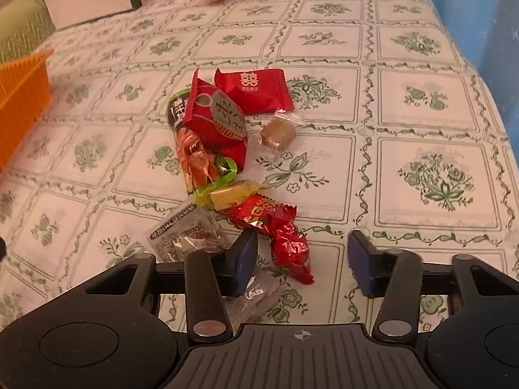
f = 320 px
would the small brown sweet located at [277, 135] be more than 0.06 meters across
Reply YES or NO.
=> NO
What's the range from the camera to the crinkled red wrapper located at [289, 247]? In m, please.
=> approx. 0.164 meters
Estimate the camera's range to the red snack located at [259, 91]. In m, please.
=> approx. 0.251 meters
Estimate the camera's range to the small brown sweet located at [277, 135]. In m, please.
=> approx. 0.231 meters
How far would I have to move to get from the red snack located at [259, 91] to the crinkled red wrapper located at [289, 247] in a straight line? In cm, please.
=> approx. 13.8 centimeters
